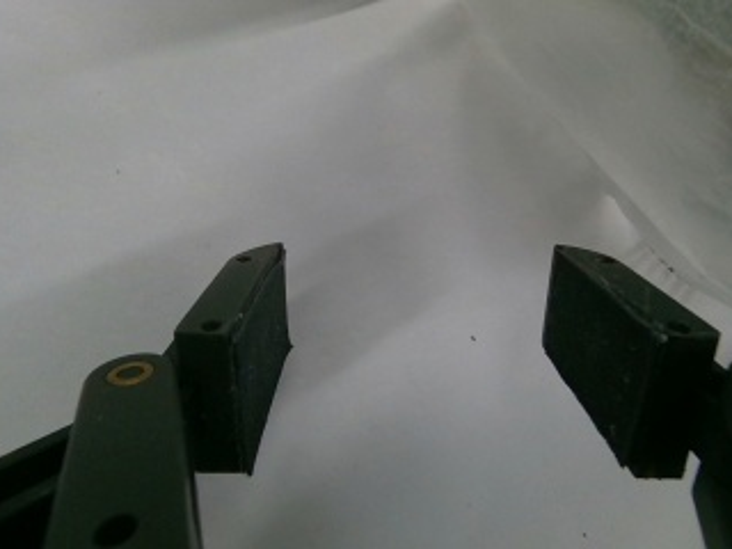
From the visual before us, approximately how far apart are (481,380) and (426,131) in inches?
3.23

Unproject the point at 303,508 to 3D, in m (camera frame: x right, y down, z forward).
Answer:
(-0.015, 0.056, 0.119)

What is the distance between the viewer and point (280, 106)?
0.149 m

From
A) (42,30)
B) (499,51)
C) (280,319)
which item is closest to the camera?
(280,319)

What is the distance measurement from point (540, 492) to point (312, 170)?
0.371ft

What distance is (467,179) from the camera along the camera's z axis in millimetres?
163

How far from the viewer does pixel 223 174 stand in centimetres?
13.5

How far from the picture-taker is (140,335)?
0.115 meters

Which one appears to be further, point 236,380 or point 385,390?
point 385,390

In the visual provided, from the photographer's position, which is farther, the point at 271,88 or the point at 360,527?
the point at 271,88

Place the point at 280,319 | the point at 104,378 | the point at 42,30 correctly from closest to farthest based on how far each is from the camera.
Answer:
the point at 104,378 → the point at 280,319 → the point at 42,30

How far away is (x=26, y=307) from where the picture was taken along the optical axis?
4.27 inches

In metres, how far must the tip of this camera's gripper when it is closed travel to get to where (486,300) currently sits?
0.049

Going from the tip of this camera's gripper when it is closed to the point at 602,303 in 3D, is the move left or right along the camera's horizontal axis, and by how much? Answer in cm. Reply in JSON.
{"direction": "right", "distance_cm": 2.9}

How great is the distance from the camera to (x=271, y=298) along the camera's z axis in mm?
92

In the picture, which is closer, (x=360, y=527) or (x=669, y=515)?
(x=360, y=527)

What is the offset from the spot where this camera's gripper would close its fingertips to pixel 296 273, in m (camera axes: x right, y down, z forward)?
(-0.029, -0.002, 0.023)

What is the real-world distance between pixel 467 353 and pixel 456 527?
1.82 inches

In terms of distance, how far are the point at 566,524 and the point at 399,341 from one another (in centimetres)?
7.0

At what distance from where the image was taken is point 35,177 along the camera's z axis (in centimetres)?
11.8

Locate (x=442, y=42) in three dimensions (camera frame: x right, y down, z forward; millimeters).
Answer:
(28, -84, 179)

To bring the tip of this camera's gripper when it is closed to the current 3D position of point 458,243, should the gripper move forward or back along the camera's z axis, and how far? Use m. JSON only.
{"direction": "forward", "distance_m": 0.043}

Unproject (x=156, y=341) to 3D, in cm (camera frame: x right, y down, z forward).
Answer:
(-4.9, 1.6, 11.6)

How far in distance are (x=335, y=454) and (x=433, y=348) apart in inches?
1.57

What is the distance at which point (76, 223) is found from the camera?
0.118 metres

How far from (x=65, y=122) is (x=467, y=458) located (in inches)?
5.38

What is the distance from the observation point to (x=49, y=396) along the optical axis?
4.14 inches
